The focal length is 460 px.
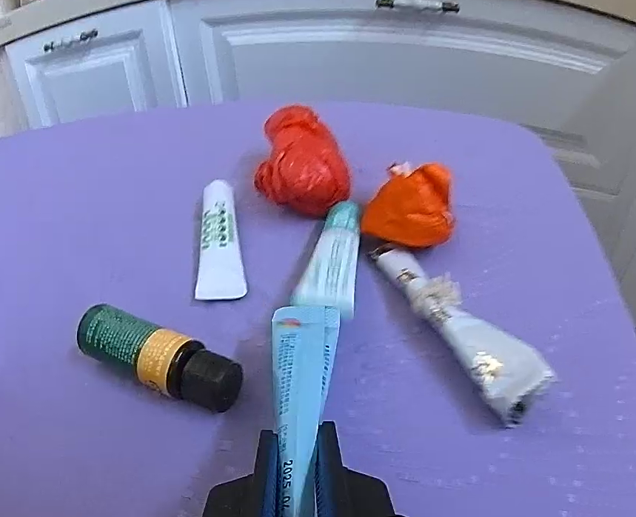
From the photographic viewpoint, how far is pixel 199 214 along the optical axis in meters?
0.266

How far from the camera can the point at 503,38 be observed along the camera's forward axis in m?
0.592

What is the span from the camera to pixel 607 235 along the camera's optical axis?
2.439ft

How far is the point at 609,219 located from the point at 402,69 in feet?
1.520

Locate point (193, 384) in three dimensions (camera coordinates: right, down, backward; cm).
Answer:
(-4.3, 4.3, -14.8)

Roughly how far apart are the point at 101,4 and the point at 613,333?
2.711 ft

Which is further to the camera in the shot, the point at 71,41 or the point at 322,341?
the point at 71,41

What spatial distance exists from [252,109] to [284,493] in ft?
1.229

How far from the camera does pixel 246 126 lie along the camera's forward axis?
1.246ft

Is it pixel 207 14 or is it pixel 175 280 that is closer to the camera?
pixel 175 280

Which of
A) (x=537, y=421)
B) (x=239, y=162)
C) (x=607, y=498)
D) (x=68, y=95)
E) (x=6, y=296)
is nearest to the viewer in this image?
(x=607, y=498)

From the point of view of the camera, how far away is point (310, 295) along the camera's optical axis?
0.181m

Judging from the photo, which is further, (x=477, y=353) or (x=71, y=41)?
(x=71, y=41)

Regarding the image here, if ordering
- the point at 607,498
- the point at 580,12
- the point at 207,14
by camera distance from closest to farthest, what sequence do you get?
the point at 607,498 → the point at 580,12 → the point at 207,14

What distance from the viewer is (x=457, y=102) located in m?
0.675

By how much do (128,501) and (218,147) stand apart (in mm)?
279

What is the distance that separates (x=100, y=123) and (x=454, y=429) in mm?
460

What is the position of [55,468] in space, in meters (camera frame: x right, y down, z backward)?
(-0.097, 0.074, -0.135)

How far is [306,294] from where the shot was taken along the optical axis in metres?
0.182

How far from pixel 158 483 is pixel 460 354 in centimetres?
11.6

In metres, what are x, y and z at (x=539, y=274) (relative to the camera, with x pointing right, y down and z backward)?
(0.111, 0.005, -0.210)

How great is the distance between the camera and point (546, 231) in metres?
0.241

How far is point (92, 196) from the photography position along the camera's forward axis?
0.301 m
